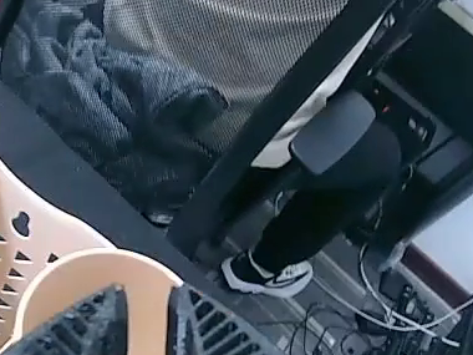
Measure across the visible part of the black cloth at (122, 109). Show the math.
Actual size ~ 33.3 cm
Edge pixels: (13, 30), (206, 170)
Size in pixels = sqrt((206 - 13)**2 + (170 - 30)**2) = 238 px
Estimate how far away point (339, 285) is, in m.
1.349
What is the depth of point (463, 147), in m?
1.235
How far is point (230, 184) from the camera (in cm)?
69.4
